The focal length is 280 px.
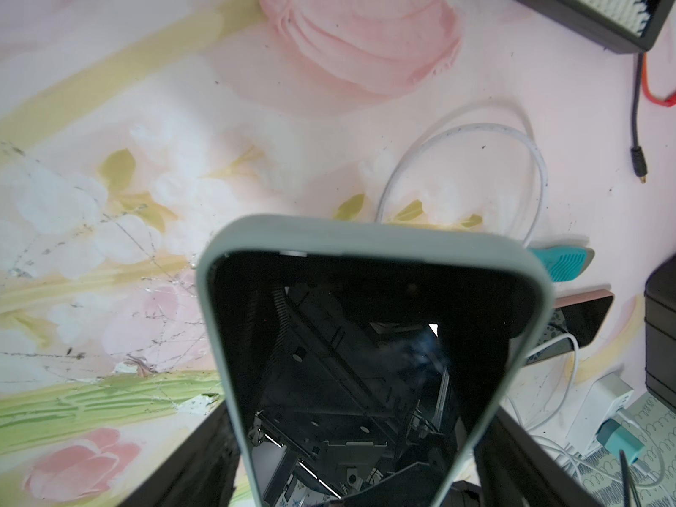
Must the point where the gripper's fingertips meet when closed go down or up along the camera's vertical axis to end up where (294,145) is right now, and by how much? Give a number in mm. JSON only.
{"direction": "up", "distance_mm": 102}

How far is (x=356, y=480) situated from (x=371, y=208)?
0.426ft

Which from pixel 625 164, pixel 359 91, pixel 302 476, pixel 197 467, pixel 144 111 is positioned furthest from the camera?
pixel 625 164

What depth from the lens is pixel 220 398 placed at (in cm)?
21.2

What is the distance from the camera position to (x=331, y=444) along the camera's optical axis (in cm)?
9.7

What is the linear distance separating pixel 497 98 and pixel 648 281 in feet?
1.206

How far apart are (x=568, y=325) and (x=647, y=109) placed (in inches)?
8.14

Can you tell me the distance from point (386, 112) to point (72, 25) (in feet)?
0.444

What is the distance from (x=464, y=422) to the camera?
8.3 centimetres

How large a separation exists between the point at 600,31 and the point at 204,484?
0.913 feet

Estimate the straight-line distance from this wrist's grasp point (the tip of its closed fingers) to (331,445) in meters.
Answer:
0.015

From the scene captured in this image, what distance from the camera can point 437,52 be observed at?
151mm

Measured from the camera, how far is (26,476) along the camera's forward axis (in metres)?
0.194

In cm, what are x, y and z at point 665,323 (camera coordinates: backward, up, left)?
(-35.6, -8.9, -44.1)

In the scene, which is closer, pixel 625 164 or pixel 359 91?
pixel 359 91

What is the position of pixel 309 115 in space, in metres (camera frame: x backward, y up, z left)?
(-0.147, 0.067, 0.014)

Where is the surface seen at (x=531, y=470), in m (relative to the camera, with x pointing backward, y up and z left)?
(-0.061, -0.045, -0.043)

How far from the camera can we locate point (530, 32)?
16.0 cm

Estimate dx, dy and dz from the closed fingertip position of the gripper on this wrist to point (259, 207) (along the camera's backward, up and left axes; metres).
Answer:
(-0.063, 0.072, 0.049)

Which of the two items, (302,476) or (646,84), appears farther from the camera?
(646,84)

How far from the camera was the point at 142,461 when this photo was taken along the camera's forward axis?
0.217 m

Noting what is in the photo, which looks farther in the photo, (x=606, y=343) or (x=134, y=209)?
(x=606, y=343)

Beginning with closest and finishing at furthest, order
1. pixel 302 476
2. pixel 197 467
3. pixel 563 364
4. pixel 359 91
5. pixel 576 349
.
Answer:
pixel 197 467, pixel 302 476, pixel 359 91, pixel 576 349, pixel 563 364

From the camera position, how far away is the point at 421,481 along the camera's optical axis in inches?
4.12

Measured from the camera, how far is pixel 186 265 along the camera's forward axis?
16.2 cm

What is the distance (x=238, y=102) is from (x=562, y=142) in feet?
0.752

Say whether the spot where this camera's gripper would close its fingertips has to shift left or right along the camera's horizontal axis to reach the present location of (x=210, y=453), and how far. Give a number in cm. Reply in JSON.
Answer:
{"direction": "left", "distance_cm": 3.9}
